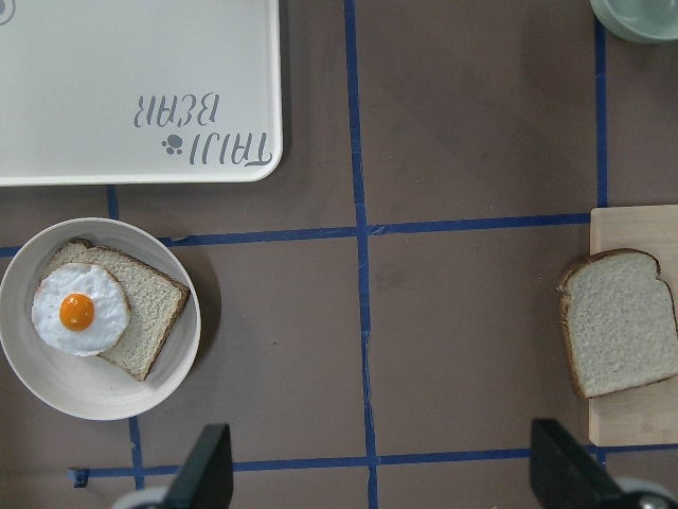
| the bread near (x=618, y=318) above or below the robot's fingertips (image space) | above |
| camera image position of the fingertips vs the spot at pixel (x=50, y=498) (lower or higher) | higher |
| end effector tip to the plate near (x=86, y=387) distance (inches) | 17 |
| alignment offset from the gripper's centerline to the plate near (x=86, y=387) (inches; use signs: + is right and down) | (-11, 4) |
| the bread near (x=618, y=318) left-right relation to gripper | right |
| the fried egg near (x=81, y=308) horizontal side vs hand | left |
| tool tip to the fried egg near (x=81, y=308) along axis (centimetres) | 30 |
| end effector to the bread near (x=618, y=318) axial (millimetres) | 307 |
